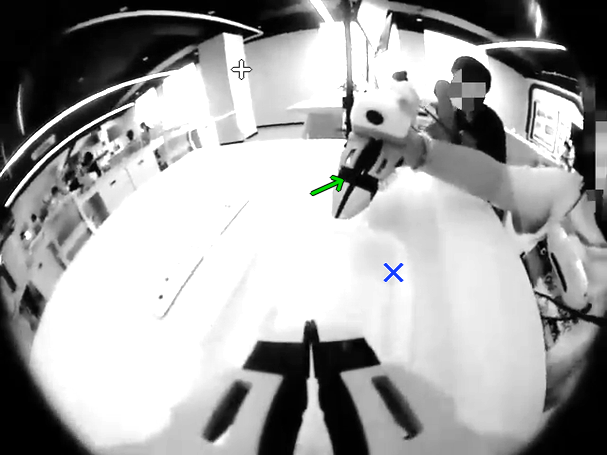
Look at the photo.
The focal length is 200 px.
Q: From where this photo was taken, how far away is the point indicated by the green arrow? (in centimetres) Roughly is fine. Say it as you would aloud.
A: Twenty-four centimetres
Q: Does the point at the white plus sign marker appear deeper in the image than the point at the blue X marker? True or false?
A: True
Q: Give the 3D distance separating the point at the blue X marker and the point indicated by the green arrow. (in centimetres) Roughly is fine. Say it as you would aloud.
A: Fourteen centimetres
